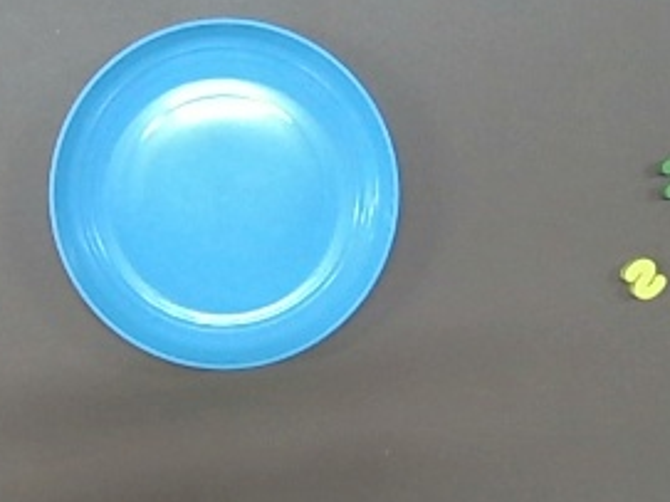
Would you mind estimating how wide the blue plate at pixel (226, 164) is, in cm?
Approx. 19.7 centimetres.
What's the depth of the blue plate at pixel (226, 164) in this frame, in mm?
Approx. 557 millimetres.
